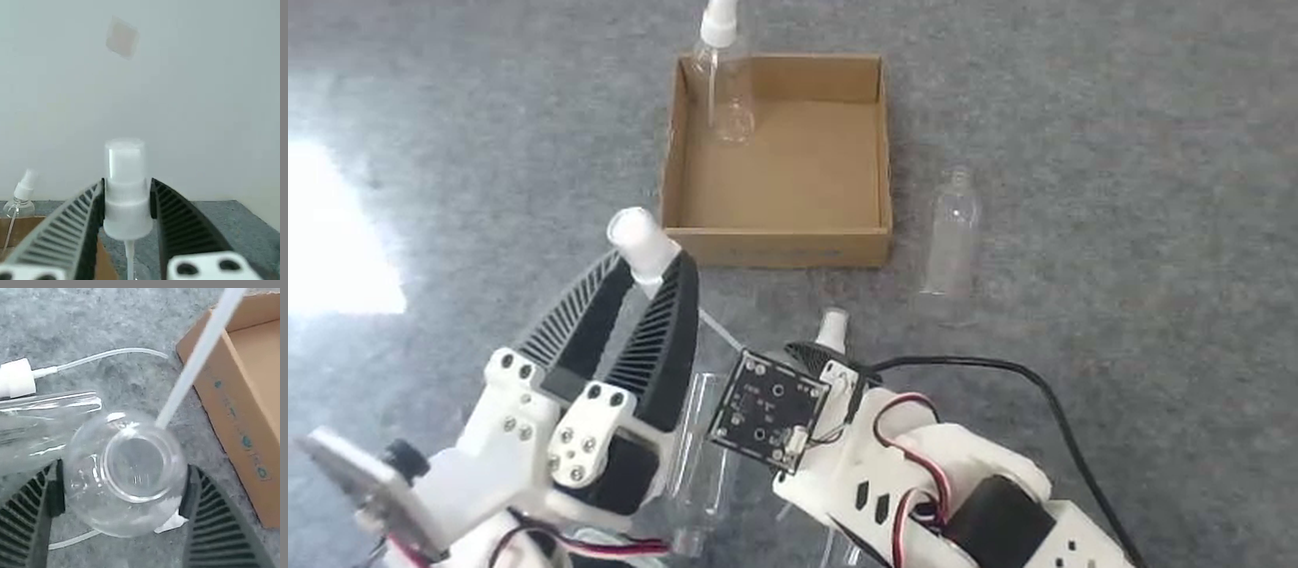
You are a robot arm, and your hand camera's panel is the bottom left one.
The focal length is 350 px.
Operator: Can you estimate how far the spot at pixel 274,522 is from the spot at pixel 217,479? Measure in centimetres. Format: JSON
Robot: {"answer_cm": 5.0}
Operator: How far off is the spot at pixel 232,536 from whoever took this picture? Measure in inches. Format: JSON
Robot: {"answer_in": 3.9}
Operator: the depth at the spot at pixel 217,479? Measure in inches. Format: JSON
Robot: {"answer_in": 10.5}
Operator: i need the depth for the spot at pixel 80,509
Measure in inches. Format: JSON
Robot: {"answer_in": 5.3}
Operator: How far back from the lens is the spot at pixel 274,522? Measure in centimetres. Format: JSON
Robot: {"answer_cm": 26.5}
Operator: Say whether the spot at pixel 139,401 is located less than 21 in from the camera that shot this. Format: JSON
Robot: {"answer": true}
